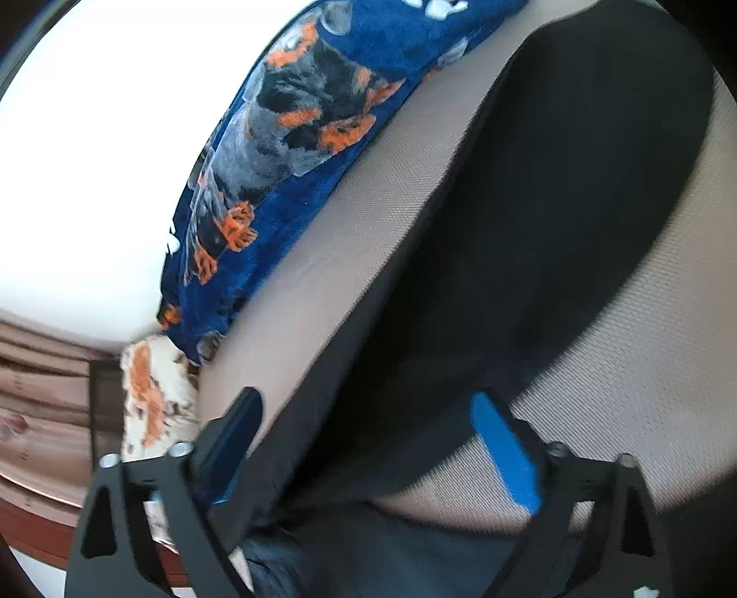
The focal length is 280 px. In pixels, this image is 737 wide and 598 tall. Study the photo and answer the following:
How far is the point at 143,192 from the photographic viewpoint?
362mm

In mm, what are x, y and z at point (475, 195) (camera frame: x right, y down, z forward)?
(69, -75, 161)

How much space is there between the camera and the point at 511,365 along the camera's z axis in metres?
0.126

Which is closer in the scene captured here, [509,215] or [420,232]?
[509,215]

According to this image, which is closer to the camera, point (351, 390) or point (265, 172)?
point (351, 390)

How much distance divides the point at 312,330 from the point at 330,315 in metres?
0.031

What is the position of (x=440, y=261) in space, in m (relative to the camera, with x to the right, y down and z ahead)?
(0.047, -0.032, 0.173)

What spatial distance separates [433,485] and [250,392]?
0.117 m

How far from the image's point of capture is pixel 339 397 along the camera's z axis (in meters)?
0.207

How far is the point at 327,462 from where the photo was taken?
19.4 cm

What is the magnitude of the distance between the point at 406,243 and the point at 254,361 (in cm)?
27.4

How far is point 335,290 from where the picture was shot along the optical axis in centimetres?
25.5

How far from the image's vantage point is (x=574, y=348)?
105 mm

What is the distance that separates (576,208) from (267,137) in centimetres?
26.1

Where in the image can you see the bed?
(622, 345)

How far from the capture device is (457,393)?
0.475 feet

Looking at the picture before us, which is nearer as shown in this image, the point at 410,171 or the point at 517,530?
the point at 517,530

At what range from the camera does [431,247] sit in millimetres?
181
